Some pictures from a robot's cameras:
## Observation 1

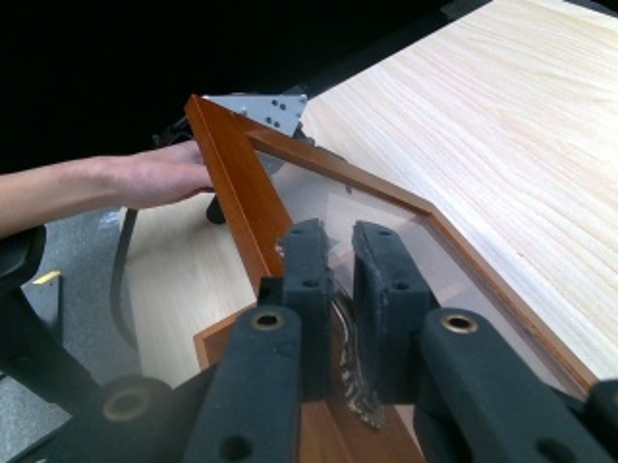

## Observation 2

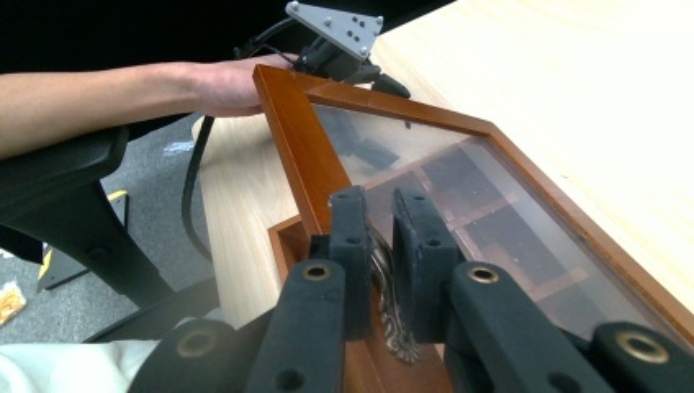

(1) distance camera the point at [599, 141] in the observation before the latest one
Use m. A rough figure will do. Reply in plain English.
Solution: Somewhere near 0.37 meters.
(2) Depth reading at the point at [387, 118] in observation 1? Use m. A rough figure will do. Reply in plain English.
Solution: The camera is 0.48 meters from the point at [387, 118] in observation 1.
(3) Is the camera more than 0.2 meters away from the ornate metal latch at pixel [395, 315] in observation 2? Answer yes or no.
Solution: No.
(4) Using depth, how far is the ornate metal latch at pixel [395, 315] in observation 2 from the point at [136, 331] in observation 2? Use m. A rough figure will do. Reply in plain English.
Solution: approx 0.51 meters
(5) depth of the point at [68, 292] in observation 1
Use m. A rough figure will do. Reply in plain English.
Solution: Around 1.47 meters.
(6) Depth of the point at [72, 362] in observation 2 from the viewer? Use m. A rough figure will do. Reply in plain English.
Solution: The depth is 0.34 meters.
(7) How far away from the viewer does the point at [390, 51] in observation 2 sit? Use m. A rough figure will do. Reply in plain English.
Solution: Looks like 0.48 meters.
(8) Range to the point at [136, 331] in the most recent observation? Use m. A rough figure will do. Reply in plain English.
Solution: Looks like 0.48 meters.
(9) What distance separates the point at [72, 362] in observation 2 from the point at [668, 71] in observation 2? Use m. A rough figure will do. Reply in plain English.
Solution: Around 0.65 meters.
